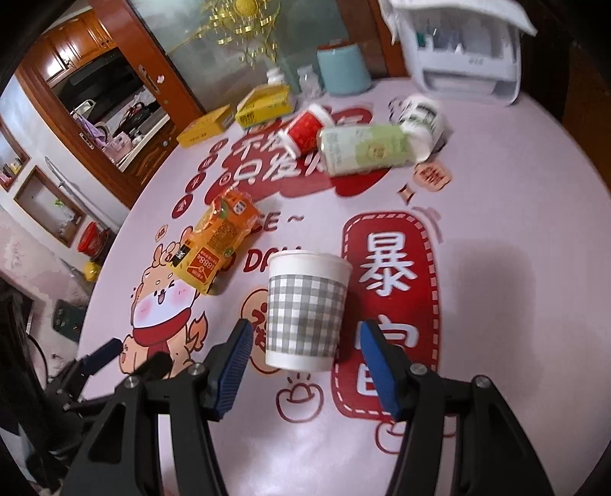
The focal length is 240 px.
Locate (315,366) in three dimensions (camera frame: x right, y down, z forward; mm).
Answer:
(6, 72, 152)

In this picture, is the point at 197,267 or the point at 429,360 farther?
the point at 197,267

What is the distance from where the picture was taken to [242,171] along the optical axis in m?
0.387

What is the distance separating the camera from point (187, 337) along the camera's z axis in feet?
0.828

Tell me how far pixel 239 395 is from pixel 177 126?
0.905m

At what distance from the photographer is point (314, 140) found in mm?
315

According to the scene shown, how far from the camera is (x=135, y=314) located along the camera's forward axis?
309 mm

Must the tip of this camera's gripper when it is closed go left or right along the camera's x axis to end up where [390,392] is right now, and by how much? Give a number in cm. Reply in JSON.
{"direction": "right", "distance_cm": 3.0}

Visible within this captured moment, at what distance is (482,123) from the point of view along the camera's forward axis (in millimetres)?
269

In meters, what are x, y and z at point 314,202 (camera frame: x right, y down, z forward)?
(0.010, -0.077, 0.289)

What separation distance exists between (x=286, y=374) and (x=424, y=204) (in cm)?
23.0

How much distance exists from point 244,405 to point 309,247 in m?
0.181

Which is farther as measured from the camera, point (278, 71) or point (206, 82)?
point (206, 82)

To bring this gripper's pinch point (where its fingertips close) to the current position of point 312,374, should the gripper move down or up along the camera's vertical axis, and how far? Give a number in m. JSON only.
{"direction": "down", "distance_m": 0.062}

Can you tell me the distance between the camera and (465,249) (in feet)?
0.640

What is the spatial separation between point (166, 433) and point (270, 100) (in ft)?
2.079

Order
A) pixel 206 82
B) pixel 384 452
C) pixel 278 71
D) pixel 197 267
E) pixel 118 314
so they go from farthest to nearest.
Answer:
pixel 206 82, pixel 278 71, pixel 118 314, pixel 197 267, pixel 384 452

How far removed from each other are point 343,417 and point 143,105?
2.076 metres

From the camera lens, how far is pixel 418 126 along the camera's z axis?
226mm

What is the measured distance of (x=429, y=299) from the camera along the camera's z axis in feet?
0.616

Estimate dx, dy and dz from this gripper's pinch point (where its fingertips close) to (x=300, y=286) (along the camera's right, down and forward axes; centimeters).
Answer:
(-0.5, -2.0, 3.4)

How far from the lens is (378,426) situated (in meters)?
0.149

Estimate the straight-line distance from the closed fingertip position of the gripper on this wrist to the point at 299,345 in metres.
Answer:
0.031

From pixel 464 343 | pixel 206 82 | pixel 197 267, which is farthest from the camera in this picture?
pixel 206 82

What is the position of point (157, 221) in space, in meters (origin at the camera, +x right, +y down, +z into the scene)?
(-0.320, -0.090, 0.425)

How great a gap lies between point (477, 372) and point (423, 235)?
14.6 cm

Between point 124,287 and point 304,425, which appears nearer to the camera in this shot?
point 304,425
